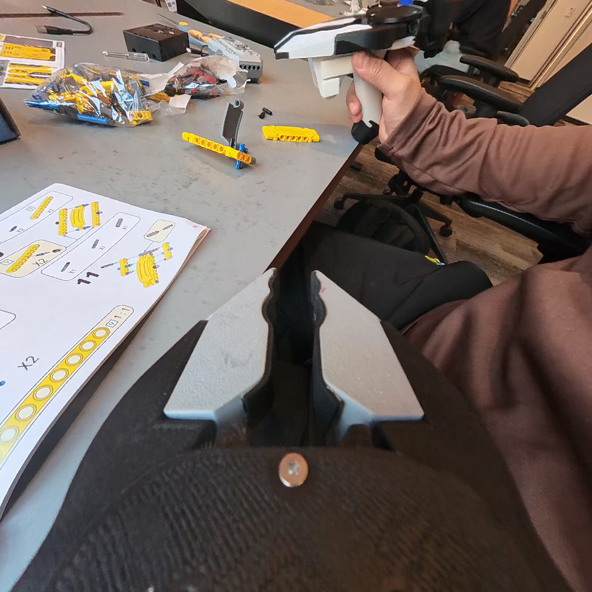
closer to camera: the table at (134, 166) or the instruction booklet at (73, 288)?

The instruction booklet

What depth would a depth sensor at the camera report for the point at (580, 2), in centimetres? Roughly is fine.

402 centimetres

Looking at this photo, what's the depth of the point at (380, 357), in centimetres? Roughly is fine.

8 centimetres

